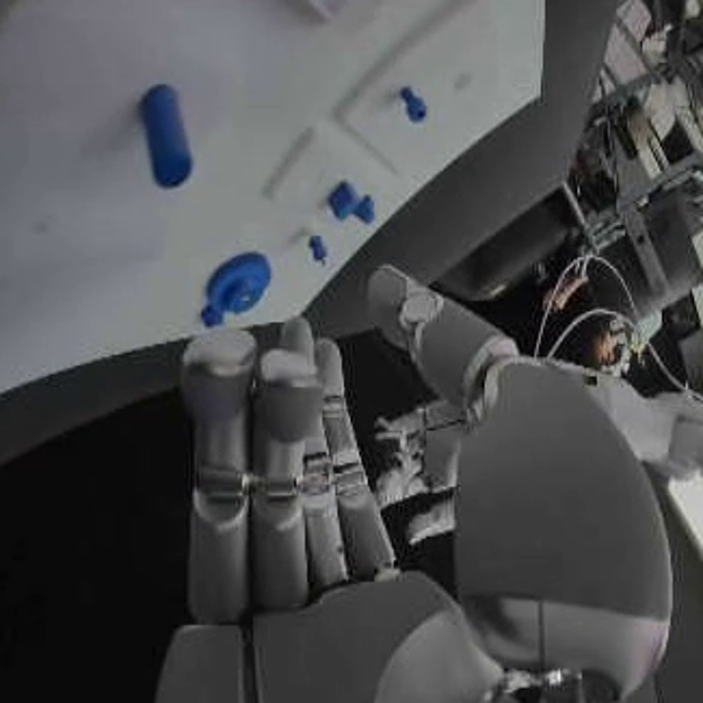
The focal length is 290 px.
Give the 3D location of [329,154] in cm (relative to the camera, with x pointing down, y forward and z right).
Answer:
(-11.6, 19.9, -1.9)

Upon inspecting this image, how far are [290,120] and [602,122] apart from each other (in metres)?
1.244

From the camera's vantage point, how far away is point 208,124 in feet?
0.430

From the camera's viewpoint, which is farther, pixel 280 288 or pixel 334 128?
pixel 280 288

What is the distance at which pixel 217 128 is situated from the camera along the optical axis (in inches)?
5.37

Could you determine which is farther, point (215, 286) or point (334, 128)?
point (215, 286)

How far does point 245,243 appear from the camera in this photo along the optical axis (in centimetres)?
23.1

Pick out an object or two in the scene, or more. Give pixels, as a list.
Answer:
- blue cylinder [165,133]

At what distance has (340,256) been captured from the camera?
355 mm

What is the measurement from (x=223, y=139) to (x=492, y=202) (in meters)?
0.449

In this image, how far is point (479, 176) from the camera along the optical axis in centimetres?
34.3

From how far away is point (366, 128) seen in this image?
0.192m

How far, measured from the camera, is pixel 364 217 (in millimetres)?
264

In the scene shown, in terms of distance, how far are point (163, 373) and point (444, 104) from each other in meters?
0.360

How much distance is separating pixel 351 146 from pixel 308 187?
0.135ft

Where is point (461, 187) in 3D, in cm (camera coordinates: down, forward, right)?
(-18.2, 35.4, 14.1)

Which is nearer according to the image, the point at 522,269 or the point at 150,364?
the point at 150,364

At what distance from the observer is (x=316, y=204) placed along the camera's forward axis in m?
0.242
